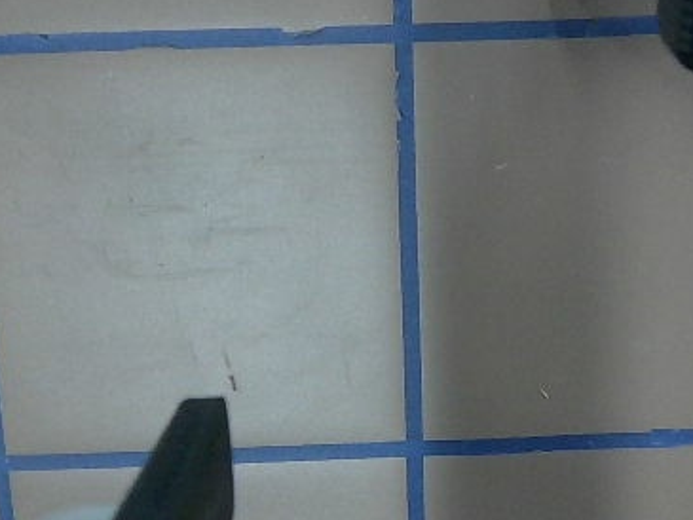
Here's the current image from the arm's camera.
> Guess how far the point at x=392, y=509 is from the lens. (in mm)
529 millimetres.
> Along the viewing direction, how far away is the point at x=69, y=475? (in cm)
53.7 centimetres.
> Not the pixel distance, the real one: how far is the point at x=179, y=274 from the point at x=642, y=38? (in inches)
11.1 inches.
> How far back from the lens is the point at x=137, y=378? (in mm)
519 millimetres.
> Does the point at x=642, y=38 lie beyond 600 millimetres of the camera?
Nope.
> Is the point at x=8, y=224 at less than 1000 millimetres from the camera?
Yep.
